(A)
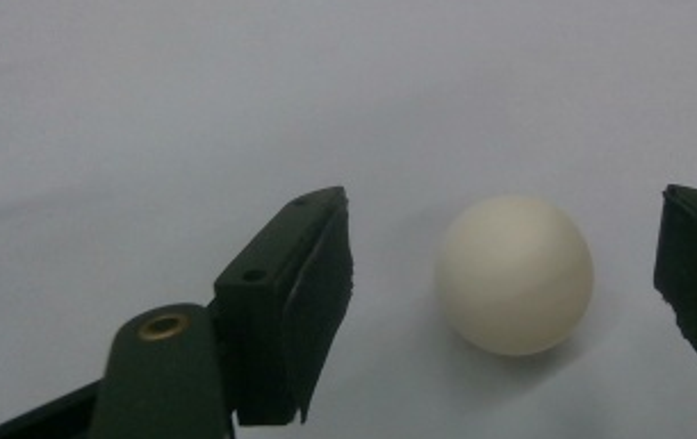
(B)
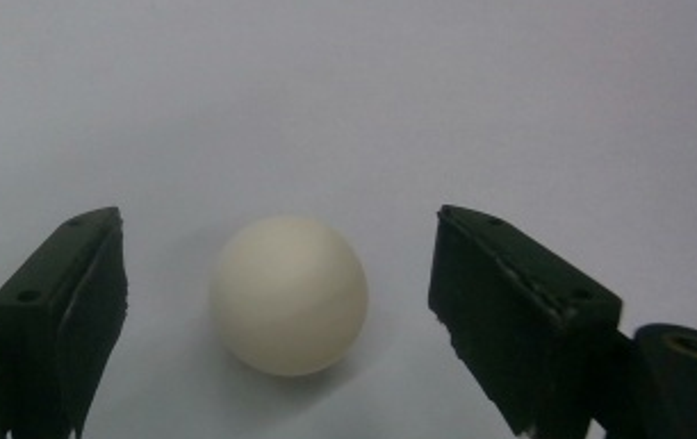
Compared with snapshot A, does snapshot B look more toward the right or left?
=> right
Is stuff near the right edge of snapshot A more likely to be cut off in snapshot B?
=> no
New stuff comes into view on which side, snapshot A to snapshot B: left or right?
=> right
